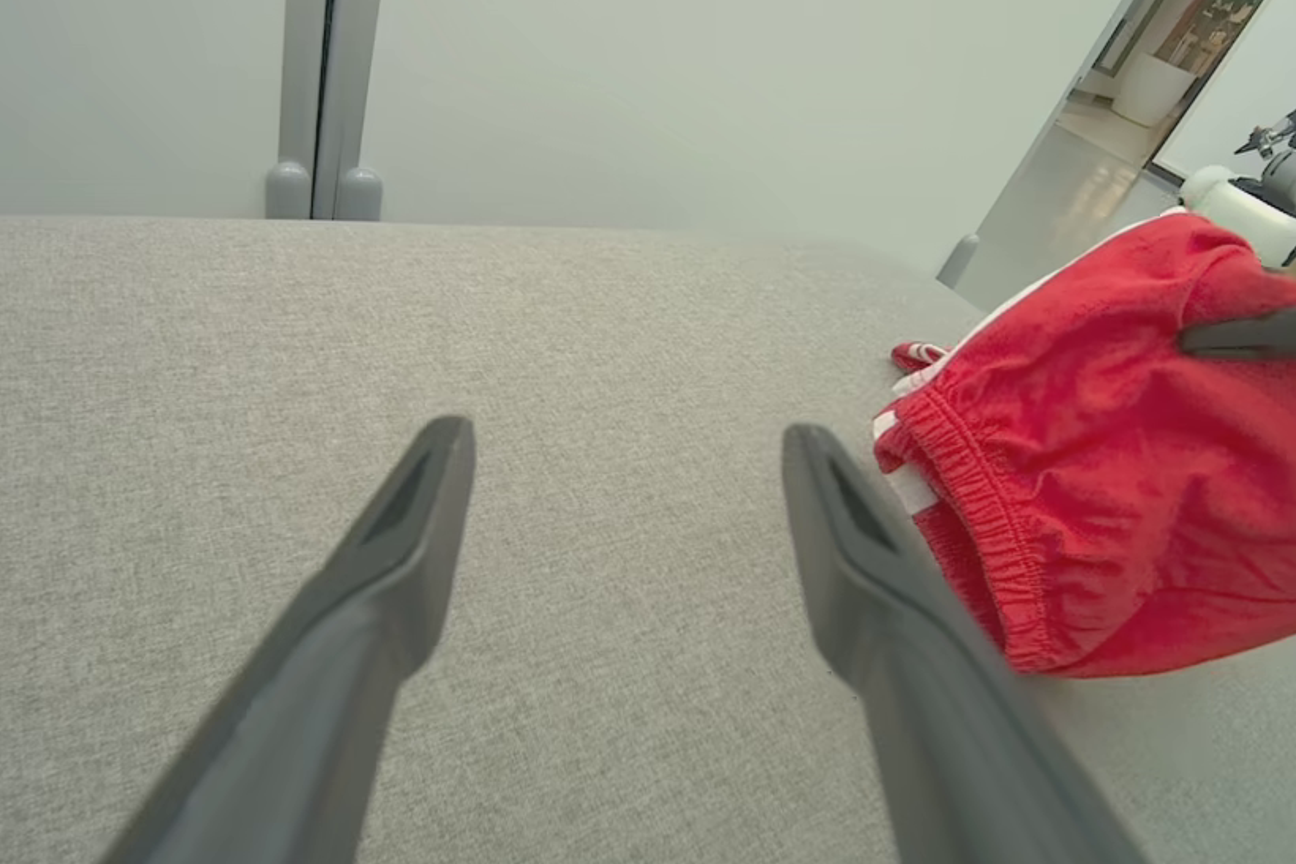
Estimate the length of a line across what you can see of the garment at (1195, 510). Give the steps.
Real size ≈ 14.7 cm
Opposite edges: (1052, 275), (1273, 639)
Apparent size = √((1273 - 1052)² + (639 - 275)²) = 426 px
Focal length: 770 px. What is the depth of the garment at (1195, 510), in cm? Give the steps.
Distance from the camera = focal length · real size / apparent size = 770 · 14.7 / 426 = 26.6 cm
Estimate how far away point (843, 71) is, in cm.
93.5
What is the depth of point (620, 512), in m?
0.30
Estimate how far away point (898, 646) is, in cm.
7.5
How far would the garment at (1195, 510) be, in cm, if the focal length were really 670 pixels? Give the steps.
Distance from the camera = focal length · real size / apparent size = 670 · 14.7 / 426 = 23.1 cm
